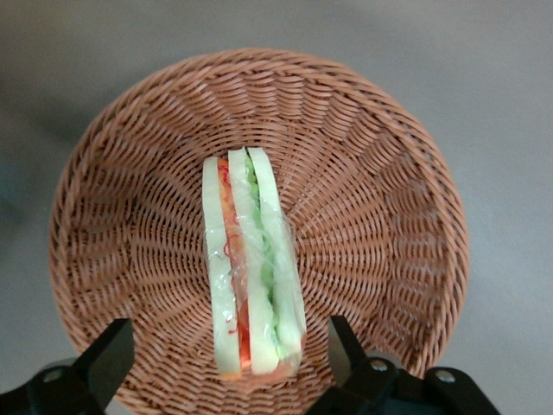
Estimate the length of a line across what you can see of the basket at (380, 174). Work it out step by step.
Actual size: about 28.9 cm
Opposite edges: (50, 232), (467, 232)
Size in the image = 467 - 50 = 417 px
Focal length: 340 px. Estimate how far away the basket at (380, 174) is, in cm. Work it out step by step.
Distance from the camera = focal length * actual size / size in the image = 340 * 28.9 / 417 = 23.6 cm
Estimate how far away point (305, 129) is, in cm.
26.4
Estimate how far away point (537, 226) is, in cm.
28.1
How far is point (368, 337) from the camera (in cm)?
27.5
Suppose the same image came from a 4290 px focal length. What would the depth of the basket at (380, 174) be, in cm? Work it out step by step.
Distance from the camera = focal length * actual size / size in the image = 4290 * 28.9 / 417 = 297.3 cm
